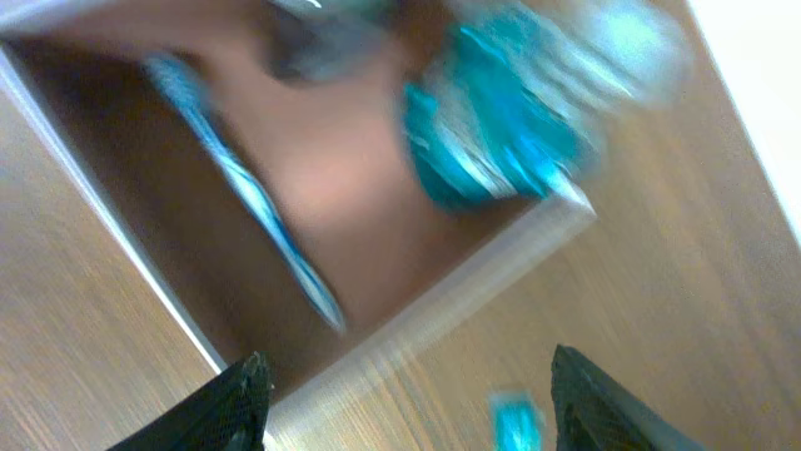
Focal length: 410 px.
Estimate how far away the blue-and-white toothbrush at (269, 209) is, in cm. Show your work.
Real size ~ 19.4 cm
Opposite edges: (159, 56), (341, 310)
Apparent size = sqrt((341 - 159)**2 + (310 - 56)**2) = 312 px
Depth = focal length * real size / apparent size = 410 * 19.4 / 312 = 25.5 cm
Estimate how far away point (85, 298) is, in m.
0.233
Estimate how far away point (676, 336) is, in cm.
35.6
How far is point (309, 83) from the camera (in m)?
0.274
